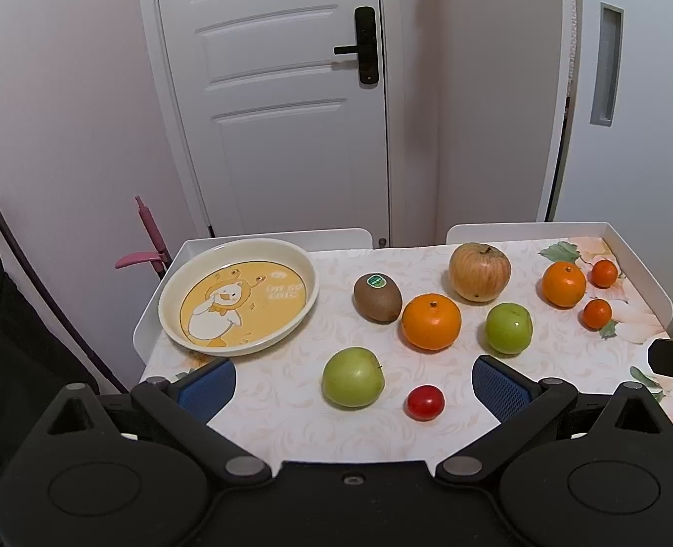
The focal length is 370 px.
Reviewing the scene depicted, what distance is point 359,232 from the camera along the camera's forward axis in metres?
0.50

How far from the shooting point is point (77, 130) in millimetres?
756

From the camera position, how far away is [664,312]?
327 mm

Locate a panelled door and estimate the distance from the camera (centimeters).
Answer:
(280, 97), 118.5 centimeters

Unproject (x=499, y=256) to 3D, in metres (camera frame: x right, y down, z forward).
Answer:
(0.184, -0.019, 0.388)

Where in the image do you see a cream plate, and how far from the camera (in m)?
(238, 296), 0.457 m

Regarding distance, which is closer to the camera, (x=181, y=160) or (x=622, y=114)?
(x=622, y=114)

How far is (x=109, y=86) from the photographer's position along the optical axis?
33.75 inches

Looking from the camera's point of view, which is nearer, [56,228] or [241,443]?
[241,443]

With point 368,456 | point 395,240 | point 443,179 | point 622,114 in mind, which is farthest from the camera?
point 395,240

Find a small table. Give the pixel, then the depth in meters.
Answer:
[280, 408], 0.334 meters

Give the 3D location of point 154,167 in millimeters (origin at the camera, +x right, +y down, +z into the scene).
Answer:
(-660, -380, 1177)

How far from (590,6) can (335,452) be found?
2.102ft

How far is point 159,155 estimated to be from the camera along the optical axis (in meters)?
1.21

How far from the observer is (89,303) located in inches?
32.84

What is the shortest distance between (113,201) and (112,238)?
114 millimetres

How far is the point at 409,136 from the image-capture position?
1.25 metres

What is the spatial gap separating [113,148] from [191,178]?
1.494 ft

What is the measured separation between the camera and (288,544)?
0.04m

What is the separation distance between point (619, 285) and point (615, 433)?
0.48 m
